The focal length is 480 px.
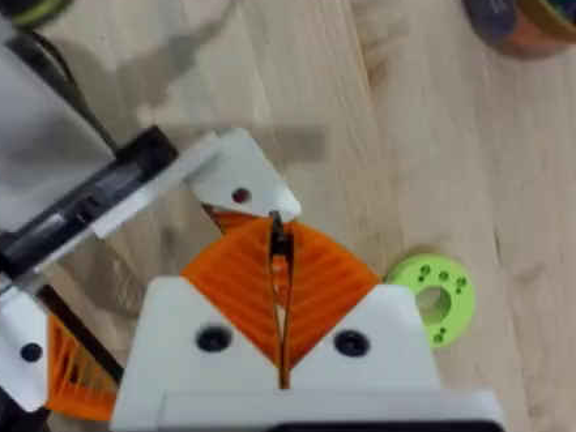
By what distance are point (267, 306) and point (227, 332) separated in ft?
0.051

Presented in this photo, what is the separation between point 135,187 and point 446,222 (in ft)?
1.112

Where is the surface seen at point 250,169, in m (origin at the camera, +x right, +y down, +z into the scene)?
(-0.018, -0.023, 0.231)

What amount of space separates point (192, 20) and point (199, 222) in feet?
0.561

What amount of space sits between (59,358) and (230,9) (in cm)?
30.0

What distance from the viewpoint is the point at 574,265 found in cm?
50.7

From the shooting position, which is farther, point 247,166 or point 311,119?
point 311,119

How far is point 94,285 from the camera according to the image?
0.411 metres

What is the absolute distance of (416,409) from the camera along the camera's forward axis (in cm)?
9.6

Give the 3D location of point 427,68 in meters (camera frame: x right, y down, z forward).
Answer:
(0.125, -0.133, 0.434)

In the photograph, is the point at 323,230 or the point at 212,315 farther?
the point at 323,230

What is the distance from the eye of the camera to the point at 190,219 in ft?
1.370

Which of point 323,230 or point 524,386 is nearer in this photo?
point 323,230

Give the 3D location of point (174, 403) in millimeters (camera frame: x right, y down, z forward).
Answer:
(-23, 38, 95)

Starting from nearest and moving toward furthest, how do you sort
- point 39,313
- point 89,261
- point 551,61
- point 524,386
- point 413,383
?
1. point 413,383
2. point 39,313
3. point 89,261
4. point 551,61
5. point 524,386

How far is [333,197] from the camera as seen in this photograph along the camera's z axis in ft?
1.436

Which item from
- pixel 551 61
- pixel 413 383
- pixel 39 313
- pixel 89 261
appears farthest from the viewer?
pixel 551 61

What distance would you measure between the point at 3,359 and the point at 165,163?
0.123 meters

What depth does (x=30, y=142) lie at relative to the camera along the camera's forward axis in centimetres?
16.0

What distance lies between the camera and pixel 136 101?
0.394 meters

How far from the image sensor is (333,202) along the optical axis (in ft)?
1.439

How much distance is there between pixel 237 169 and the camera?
229mm

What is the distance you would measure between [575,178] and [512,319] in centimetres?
15.5
